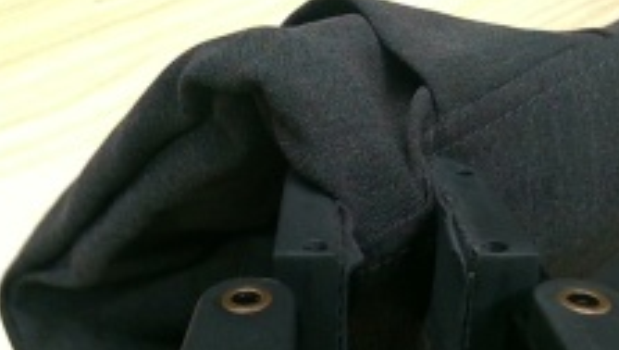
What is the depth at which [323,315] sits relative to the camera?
0.256ft

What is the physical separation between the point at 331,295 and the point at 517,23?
27.0 centimetres

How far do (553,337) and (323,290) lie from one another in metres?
0.028

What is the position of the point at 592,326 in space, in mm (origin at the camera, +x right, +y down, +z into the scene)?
(32, 17, 66)

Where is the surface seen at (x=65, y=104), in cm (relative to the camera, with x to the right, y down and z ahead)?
(-10.8, -3.1, 27.1)

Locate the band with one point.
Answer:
(392, 143)

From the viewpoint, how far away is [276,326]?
0.223 feet

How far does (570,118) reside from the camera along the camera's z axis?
0.141m

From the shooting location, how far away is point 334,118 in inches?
4.10

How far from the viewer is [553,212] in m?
0.139

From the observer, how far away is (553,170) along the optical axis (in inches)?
5.42

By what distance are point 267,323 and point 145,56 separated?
9.50 inches

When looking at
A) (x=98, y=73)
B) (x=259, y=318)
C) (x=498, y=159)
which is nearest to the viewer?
(x=259, y=318)

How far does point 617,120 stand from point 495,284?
0.088m

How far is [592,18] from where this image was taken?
1.028ft

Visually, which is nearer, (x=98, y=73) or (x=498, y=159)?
(x=498, y=159)

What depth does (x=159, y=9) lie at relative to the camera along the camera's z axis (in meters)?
0.305

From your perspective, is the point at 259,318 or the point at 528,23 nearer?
the point at 259,318
